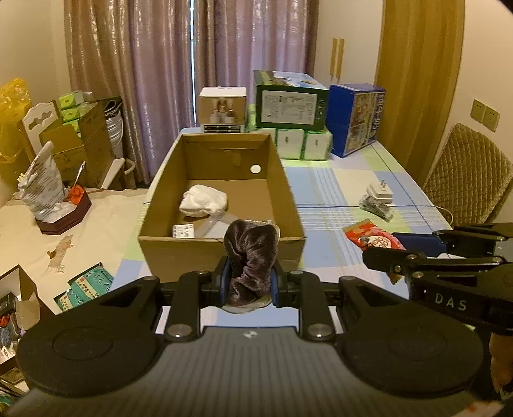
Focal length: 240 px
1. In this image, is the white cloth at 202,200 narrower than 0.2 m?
Yes
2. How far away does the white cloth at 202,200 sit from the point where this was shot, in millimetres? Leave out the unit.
486
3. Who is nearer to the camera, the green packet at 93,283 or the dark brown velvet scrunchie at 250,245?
dark brown velvet scrunchie
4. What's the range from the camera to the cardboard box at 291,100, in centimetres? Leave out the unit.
60.9
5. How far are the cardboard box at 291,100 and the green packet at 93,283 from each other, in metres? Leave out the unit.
0.803
